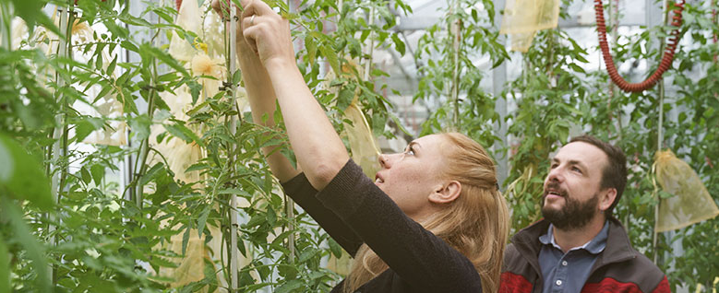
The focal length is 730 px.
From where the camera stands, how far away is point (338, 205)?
1.07 metres

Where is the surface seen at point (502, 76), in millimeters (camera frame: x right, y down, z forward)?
(704, -343, 3581)

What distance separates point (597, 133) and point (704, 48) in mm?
546

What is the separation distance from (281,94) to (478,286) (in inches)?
18.5

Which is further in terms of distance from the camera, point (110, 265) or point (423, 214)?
point (423, 214)

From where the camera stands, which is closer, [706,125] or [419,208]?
[419,208]

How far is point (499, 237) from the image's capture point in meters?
1.46

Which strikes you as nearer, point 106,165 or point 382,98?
point 106,165

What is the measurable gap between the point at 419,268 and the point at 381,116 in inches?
37.1

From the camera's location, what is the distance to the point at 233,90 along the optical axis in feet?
4.06

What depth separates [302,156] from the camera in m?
1.07

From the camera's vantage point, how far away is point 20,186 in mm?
316

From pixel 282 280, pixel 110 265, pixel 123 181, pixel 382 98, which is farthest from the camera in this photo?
pixel 123 181

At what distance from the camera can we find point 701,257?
9.74 feet

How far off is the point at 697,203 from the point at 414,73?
2.88m

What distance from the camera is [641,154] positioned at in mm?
3169

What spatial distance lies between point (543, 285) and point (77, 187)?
1.65 metres

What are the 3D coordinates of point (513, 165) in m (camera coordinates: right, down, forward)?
(0.67, 0.08, 3.14)

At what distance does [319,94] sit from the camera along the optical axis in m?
1.68

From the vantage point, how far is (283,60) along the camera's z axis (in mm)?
1115

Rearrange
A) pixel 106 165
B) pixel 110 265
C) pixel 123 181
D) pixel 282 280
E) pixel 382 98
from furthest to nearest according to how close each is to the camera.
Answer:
pixel 123 181
pixel 382 98
pixel 282 280
pixel 106 165
pixel 110 265

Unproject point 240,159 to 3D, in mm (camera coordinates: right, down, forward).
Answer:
(-195, 22, 1190)

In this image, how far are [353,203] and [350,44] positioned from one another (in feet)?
3.06
